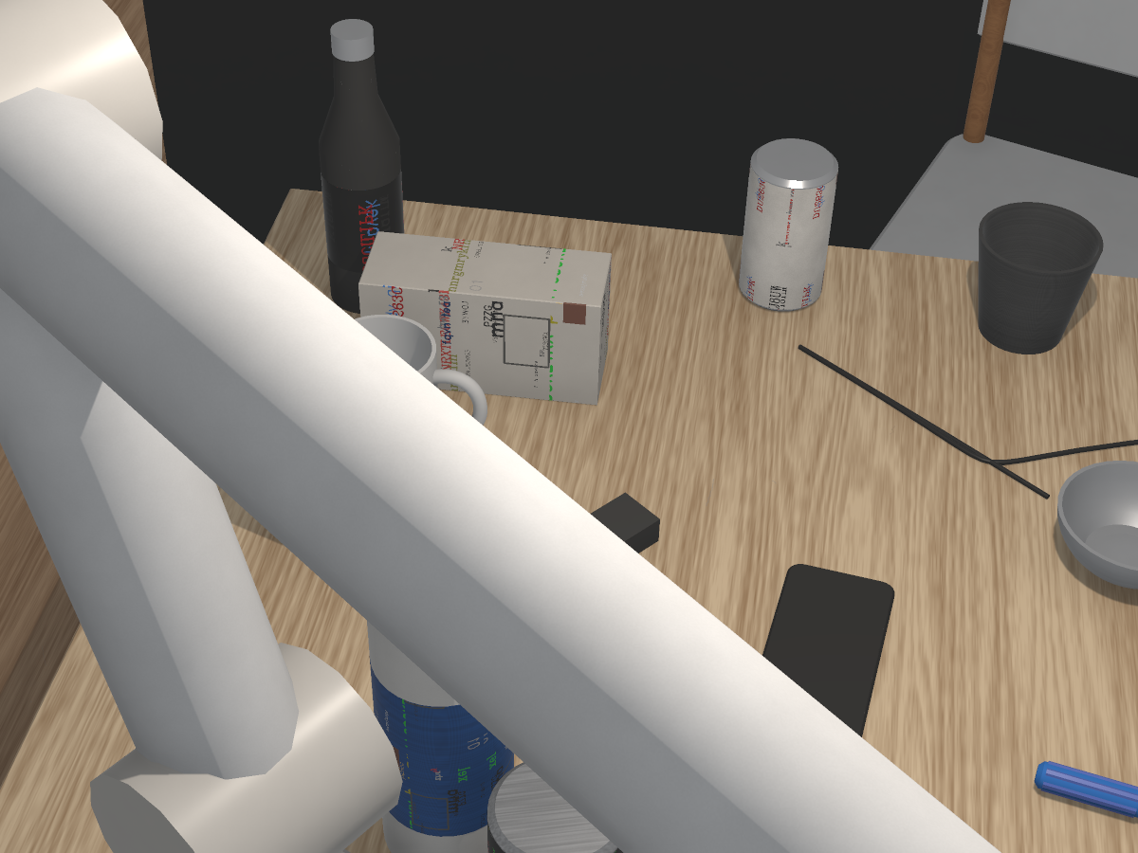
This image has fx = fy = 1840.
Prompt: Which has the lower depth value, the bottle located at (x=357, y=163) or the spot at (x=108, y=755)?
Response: spot at (x=108, y=755)

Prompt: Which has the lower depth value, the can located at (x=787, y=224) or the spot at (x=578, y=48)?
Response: can located at (x=787, y=224)

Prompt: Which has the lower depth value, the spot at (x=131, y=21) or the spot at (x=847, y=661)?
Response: spot at (x=847, y=661)

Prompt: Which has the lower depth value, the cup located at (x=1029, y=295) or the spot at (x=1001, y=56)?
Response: cup located at (x=1029, y=295)

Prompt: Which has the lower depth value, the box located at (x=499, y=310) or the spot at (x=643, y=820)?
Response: spot at (x=643, y=820)

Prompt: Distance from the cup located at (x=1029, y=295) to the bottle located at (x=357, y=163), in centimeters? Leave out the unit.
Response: 50

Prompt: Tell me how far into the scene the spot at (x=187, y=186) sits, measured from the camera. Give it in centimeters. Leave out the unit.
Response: 69

